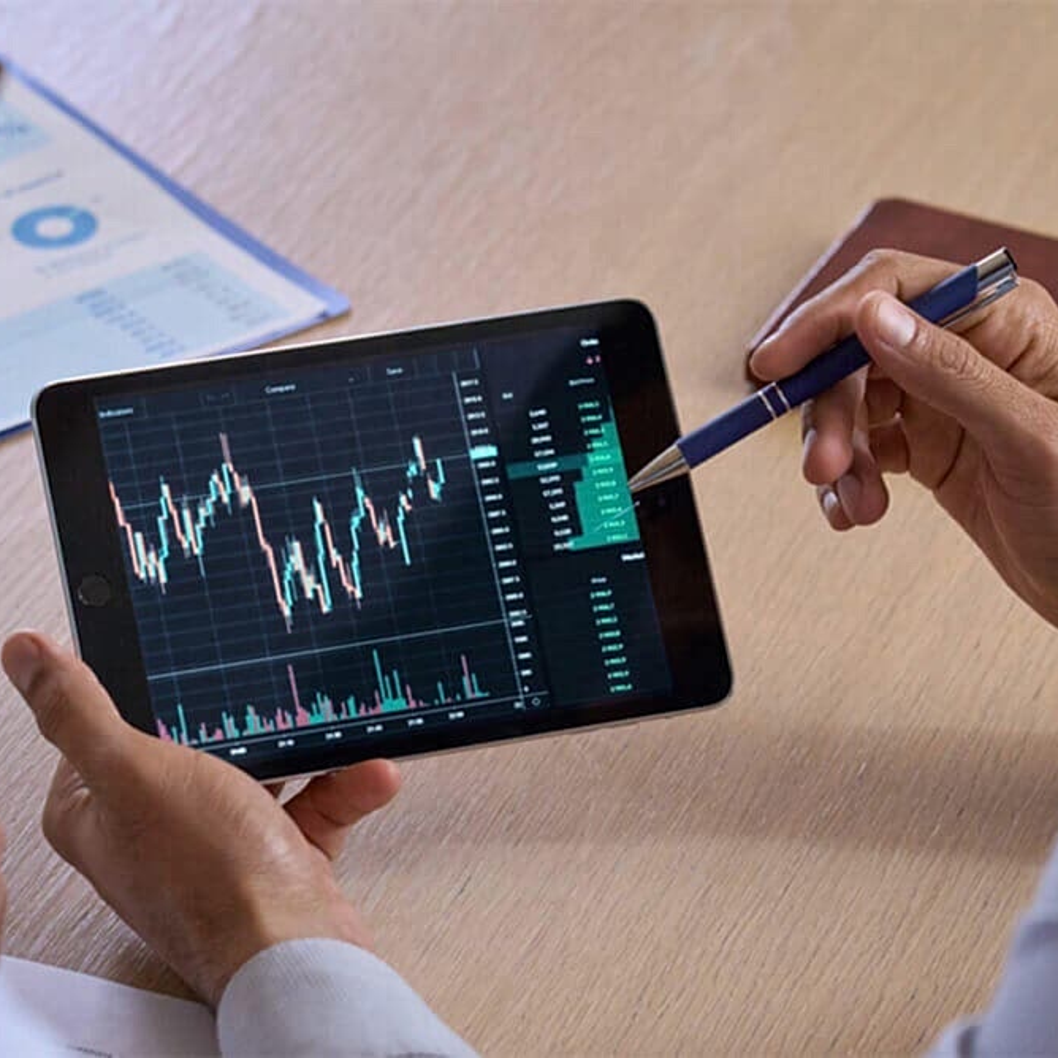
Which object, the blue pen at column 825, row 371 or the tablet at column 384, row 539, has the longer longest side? tablet
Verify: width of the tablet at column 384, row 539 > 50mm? yes
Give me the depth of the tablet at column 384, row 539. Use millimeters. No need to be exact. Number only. 883
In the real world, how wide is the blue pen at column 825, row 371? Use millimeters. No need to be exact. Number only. 10
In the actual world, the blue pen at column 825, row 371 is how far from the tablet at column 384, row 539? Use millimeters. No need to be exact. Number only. 160
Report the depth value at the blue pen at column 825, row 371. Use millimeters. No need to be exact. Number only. 938
